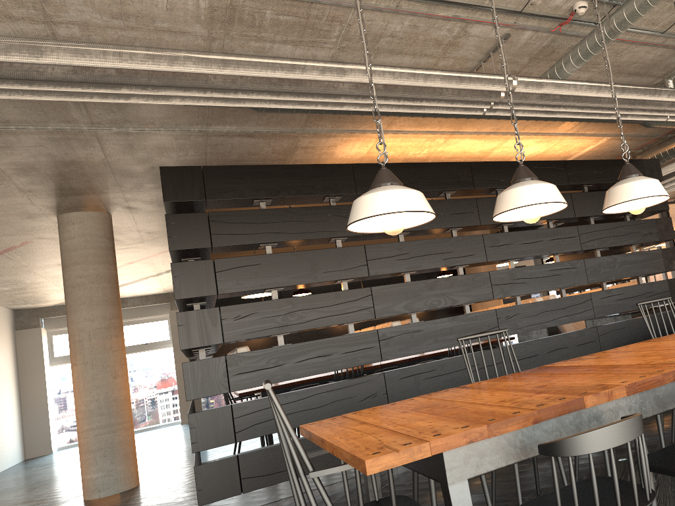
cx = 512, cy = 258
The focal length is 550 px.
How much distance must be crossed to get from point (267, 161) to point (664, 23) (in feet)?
13.1

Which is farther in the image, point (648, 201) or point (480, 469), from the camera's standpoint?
point (648, 201)

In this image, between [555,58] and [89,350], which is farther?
[89,350]

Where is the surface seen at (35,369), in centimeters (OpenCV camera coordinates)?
(-1007, 234, 1160)

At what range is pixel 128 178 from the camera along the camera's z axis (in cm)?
540

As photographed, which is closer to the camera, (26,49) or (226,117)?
(26,49)

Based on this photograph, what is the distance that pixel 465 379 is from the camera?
5.23 metres

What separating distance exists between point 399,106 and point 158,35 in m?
1.49

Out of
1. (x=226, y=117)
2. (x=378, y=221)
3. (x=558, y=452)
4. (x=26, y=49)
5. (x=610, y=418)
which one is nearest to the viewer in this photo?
(x=558, y=452)

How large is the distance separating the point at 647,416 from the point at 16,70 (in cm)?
338

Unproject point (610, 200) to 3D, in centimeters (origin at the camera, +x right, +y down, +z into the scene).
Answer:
(51, -30, 282)

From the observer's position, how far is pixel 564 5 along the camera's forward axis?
3721mm

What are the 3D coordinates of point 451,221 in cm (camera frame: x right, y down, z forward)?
(-60, -37, 545)

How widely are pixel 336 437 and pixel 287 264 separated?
3035mm

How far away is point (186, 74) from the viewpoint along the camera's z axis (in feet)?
10.0

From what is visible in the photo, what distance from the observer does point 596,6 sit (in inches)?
118

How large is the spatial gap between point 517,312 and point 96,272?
15.4 ft

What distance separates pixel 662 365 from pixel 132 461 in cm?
636

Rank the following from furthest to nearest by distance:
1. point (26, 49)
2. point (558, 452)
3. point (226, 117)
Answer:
1. point (226, 117)
2. point (26, 49)
3. point (558, 452)

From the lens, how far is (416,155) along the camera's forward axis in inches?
248

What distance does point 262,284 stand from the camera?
14.8 feet

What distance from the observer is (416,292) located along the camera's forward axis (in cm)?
514

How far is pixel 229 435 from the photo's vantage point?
4.21 m
